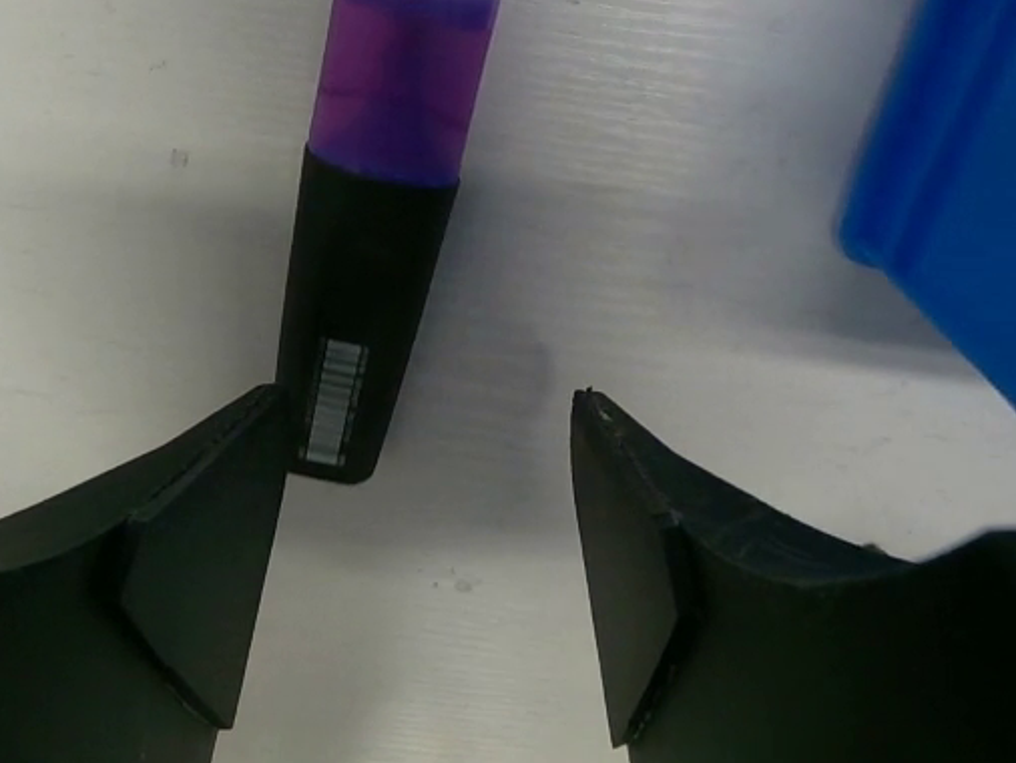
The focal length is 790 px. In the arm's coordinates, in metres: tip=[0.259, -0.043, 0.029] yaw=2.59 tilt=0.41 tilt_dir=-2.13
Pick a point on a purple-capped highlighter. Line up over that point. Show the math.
Purple-capped highlighter: at (410, 33)
Where the gripper would land: (430, 347)
Error right in the image ≈ -0.002 m
Error up in the image ≈ 0.066 m
Image right, in the arm's axes = (cos(yaw), sin(yaw)) = (cos(2.59), sin(2.59)) = (-0.852, 0.524)
Image up, in the arm's axes = (-sin(yaw), cos(yaw)) = (-0.524, -0.852)
Move = error right × image right + error up × image up = -0.002 × (-0.852, 0.524) + 0.066 × (-0.524, -0.852) = (-0.033, -0.057) m
Goal = tip + move = (0.259, -0.043) + (-0.033, -0.057) = (0.226, -0.100) m
Distance to move = √((-0.033)² + (-0.057)²) = 0.066 m
Already lined up (within 0.02 m)? 0.066 ≥ 0.02, so no
